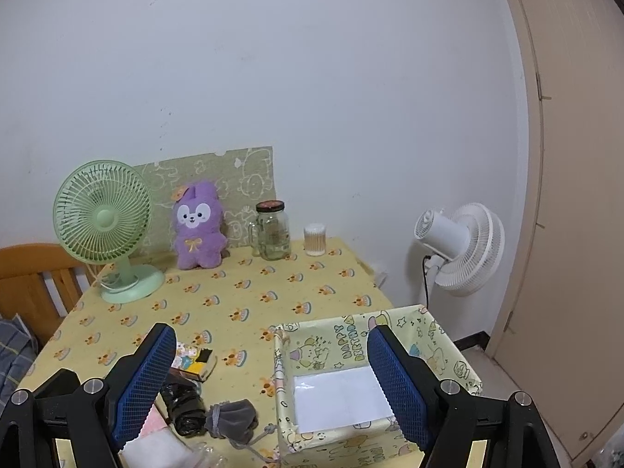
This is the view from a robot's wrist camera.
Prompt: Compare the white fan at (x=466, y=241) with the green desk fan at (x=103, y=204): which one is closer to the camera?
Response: green desk fan

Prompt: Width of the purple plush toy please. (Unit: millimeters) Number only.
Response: 117

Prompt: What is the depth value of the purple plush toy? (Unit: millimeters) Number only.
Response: 695

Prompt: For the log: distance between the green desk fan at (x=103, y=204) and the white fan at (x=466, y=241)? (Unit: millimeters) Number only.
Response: 904

